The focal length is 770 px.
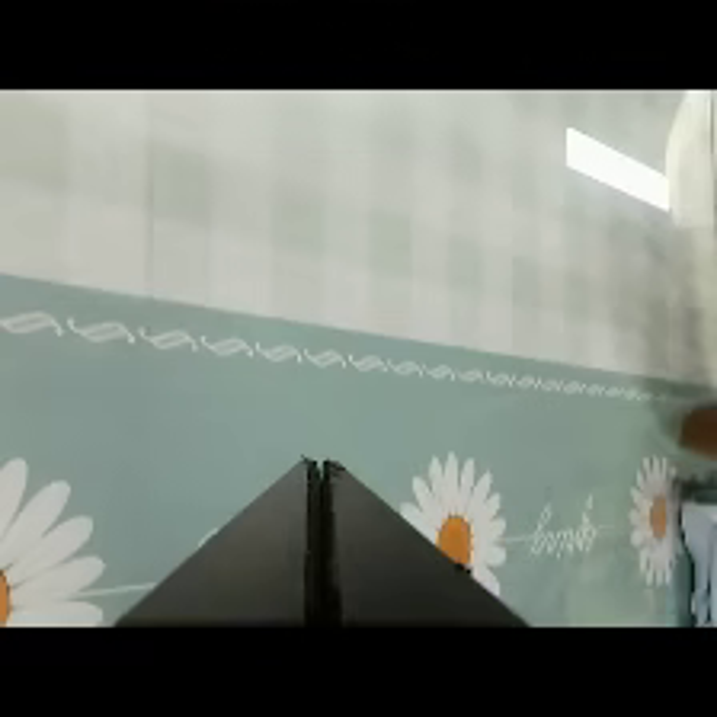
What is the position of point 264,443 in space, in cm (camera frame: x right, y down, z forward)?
(-3.7, 3.8, 40.7)

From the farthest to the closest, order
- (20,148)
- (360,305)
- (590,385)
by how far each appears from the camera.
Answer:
1. (590,385)
2. (360,305)
3. (20,148)

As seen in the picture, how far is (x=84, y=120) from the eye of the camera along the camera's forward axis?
1.148 ft

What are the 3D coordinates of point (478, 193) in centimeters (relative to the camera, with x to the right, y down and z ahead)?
(10.4, -12.8, 55.3)

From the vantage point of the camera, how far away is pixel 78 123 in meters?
0.348

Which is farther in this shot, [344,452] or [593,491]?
[593,491]

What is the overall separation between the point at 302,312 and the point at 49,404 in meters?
0.155

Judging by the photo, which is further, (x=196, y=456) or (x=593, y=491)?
(x=593, y=491)

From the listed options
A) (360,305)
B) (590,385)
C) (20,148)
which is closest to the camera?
(20,148)

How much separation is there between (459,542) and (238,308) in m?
0.225

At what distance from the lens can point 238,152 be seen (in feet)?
1.344

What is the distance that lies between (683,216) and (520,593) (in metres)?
0.466

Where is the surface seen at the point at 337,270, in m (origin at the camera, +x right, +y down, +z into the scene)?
(0.002, -0.059, 0.455)

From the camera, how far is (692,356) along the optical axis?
0.793m

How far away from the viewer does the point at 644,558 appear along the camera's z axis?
68.7 cm

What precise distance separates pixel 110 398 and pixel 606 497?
0.456m

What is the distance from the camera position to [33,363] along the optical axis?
326mm

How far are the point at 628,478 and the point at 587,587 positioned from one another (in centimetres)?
11.6

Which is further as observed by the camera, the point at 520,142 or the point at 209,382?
the point at 520,142

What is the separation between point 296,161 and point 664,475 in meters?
0.493

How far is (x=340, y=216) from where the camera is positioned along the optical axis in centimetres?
45.9

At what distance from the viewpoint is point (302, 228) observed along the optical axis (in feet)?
1.436

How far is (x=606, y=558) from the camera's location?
2.097ft
